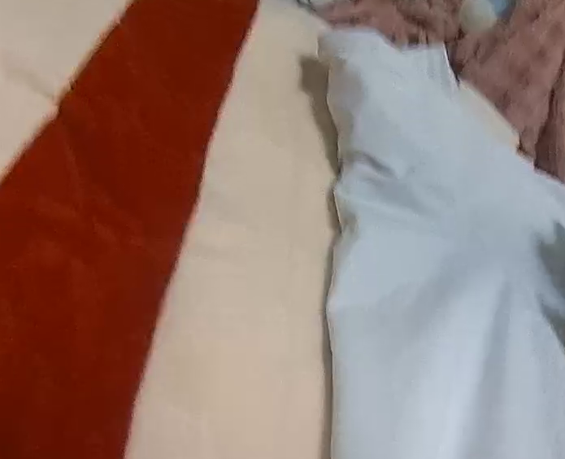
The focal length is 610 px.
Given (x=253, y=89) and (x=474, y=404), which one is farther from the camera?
(x=253, y=89)

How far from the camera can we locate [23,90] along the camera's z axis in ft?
1.00

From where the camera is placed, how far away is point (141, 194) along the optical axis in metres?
0.29

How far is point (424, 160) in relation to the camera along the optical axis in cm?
40.8

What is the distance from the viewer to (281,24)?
527 millimetres

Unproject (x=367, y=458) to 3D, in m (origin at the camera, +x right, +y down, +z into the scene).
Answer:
(0.034, 0.093, 0.233)

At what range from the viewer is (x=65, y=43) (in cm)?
35.3

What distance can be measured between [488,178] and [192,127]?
0.23 m

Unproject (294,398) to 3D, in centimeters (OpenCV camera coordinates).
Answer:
(0.5, 7.0, 24.6)

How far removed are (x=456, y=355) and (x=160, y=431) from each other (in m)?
0.16

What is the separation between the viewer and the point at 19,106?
295mm

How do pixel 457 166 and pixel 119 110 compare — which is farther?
pixel 457 166

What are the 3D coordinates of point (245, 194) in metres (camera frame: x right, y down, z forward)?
(-0.020, -0.020, 0.335)

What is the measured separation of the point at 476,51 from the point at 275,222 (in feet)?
3.06

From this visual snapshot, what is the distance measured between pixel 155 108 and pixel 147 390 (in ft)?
0.63

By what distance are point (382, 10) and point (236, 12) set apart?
28.03 inches

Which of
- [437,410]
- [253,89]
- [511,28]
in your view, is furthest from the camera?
[511,28]

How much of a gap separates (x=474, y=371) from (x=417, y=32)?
980 mm

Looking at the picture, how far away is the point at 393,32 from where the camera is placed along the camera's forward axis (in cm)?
114.2

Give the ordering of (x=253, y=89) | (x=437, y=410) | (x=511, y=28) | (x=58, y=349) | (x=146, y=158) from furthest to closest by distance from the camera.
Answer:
(x=511, y=28) → (x=253, y=89) → (x=146, y=158) → (x=437, y=410) → (x=58, y=349)

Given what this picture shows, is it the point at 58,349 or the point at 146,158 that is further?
the point at 146,158

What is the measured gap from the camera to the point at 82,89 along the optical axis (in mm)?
332

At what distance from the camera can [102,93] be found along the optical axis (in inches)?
13.34
